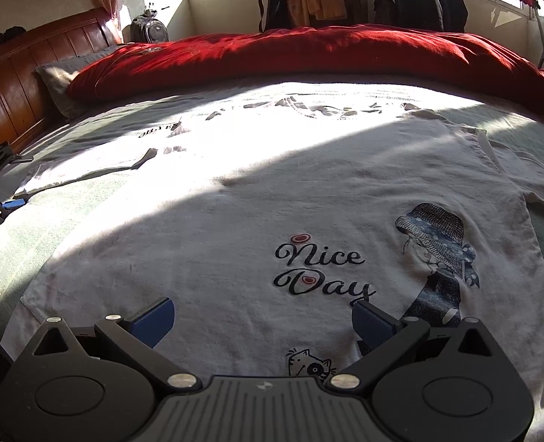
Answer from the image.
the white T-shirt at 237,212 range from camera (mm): 246
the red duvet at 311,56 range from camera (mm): 606
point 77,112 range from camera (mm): 895
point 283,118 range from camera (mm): 393
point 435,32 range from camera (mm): 658
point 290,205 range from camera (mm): 241
